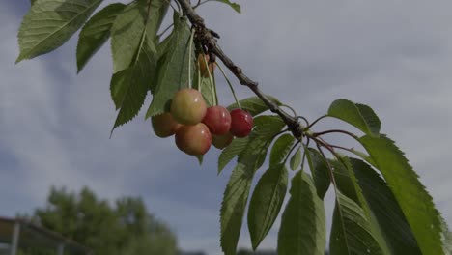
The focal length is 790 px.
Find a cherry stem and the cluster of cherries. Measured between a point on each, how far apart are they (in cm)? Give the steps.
Cherry stem: pixel (189, 58), depth ≈ 46.3 cm
Cluster of cherries: pixel (201, 119), depth ≈ 47.4 cm
Offset across the image ≈ 3.6 cm
Depth offset = 47.4 − 46.3 = 1.1 cm
Total distance = √(offset across the image² + depth offset²) = √(3.6² + 1.1²) = 3.8 cm
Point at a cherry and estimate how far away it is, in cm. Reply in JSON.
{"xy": [188, 106], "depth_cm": 45.6}
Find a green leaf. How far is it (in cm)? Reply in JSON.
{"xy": [172, 69], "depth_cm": 46.4}
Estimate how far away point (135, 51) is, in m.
0.480
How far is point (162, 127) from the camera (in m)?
0.486
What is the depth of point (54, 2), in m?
0.486
